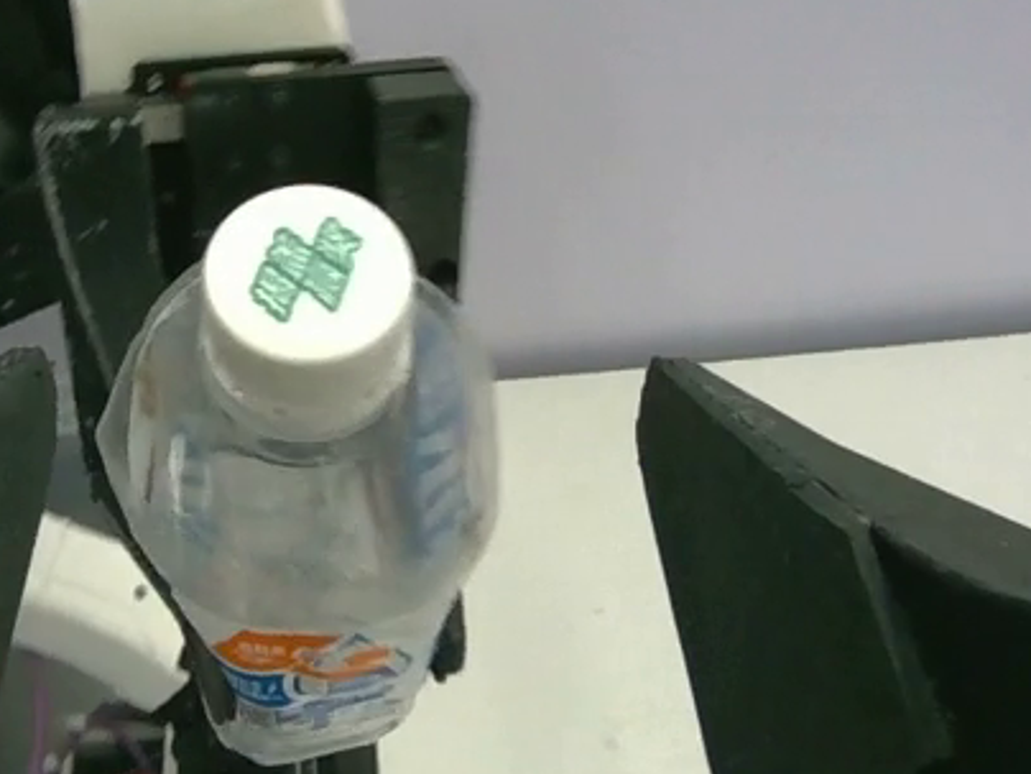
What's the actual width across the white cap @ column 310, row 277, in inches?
roughly 1.1 in
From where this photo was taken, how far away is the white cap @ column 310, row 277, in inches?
roughly 6.0 in
